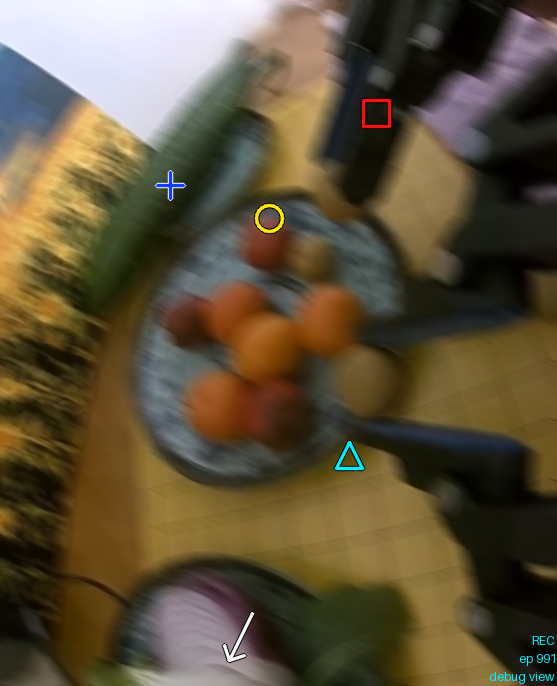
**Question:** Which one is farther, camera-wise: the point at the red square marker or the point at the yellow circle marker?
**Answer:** That would be the point at the yellow circle marker.

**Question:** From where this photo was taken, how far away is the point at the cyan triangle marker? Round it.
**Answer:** Roughly 18 centimeters.

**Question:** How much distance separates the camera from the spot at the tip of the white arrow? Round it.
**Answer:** I'd estimate 11 centimeters.

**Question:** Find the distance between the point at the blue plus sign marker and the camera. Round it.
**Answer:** 27 centimeters from the camera.

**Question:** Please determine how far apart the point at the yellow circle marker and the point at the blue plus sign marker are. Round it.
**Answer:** 10 centimeters

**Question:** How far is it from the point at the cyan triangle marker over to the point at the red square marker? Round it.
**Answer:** About 14 centimeters apart.

